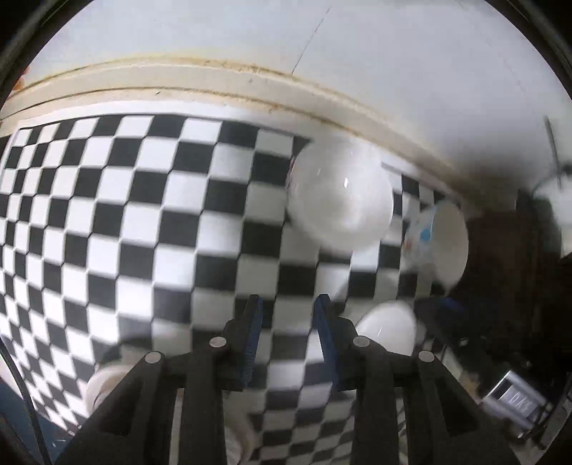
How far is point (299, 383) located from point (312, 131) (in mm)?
333

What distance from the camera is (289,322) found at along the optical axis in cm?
24.0

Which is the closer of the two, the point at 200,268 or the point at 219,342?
the point at 219,342

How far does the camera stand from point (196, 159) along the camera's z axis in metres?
0.219

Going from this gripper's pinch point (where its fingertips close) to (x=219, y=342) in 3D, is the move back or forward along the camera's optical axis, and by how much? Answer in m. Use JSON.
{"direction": "back", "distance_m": 0.054}

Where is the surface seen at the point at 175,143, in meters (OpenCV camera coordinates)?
(-0.130, -0.116, 0.212)

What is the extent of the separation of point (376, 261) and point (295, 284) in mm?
122

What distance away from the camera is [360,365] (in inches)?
2.64

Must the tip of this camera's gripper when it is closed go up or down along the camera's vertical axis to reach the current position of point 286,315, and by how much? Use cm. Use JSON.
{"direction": "down", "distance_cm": 4.8}

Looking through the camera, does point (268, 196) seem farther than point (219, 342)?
Yes

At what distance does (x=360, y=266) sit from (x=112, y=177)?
13.10 inches

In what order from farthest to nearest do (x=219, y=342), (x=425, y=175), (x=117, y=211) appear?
(x=425, y=175) > (x=117, y=211) > (x=219, y=342)

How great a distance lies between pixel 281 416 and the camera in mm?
231

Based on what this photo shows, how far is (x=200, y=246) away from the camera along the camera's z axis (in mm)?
217

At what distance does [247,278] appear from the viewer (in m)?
0.230

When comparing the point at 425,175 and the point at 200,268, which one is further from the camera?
the point at 425,175

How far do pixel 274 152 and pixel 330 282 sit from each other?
17.0cm

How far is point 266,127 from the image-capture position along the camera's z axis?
0.246 metres

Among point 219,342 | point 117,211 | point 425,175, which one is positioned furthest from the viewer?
point 425,175

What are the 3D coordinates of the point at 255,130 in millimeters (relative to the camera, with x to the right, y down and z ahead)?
(-38, -139, 241)

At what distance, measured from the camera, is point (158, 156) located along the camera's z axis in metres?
0.206

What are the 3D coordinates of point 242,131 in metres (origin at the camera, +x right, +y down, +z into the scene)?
(-0.053, -0.136, 0.236)

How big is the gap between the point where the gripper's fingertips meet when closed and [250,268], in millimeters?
108

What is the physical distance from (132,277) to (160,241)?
0.173ft

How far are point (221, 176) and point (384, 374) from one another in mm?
231

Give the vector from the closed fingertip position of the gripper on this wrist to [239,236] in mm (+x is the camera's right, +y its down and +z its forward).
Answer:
(-50, -41, 99)

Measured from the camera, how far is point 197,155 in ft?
0.719
